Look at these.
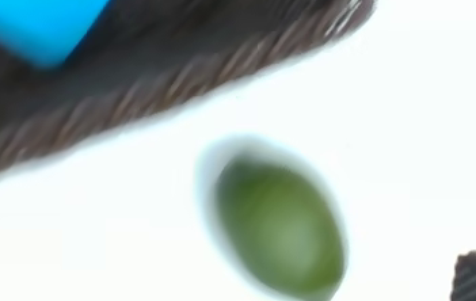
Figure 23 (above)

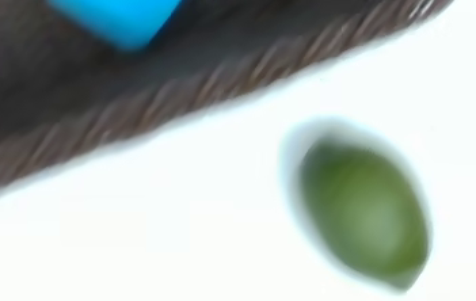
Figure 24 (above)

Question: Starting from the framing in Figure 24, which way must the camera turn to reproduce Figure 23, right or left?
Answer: right

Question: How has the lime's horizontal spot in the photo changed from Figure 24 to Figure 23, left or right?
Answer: left

